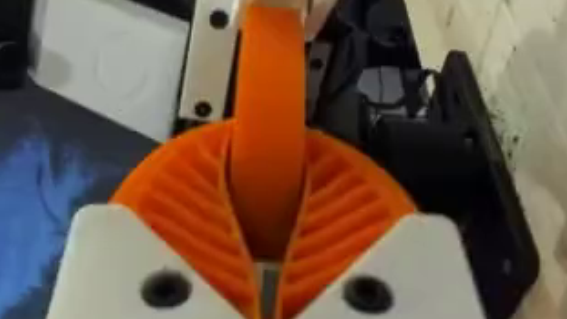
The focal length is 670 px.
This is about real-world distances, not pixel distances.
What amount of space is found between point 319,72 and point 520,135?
154mm

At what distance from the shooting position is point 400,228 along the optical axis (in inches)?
5.46

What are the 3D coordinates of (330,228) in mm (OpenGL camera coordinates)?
(10, -14, -142)

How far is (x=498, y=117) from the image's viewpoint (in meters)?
0.432

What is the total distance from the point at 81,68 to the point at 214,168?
0.635 ft

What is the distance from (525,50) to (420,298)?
31.9 cm

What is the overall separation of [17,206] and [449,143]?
7.120 ft

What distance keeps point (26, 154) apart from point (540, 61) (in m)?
2.341

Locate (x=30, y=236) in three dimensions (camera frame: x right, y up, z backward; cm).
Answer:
(-87.3, -26.3, -227.5)

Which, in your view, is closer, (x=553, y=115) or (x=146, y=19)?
(x=146, y=19)

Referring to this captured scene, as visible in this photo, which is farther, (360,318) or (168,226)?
(168,226)

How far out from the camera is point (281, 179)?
15.7 cm

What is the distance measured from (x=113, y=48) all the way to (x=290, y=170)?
7.33 inches

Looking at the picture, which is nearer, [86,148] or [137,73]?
[137,73]

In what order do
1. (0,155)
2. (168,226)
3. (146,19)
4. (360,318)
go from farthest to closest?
(0,155), (146,19), (168,226), (360,318)

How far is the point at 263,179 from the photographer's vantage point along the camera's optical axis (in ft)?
0.517

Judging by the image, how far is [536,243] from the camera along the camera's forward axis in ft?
1.218

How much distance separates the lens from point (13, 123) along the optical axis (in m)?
2.515

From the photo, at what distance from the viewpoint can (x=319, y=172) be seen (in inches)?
6.15

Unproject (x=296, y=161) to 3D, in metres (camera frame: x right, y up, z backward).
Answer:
(0.003, 0.000, -0.159)

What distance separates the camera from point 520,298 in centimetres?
37.7

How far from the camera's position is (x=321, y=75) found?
1.038 ft

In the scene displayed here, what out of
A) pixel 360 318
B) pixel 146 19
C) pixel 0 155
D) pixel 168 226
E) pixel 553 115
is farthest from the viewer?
pixel 0 155
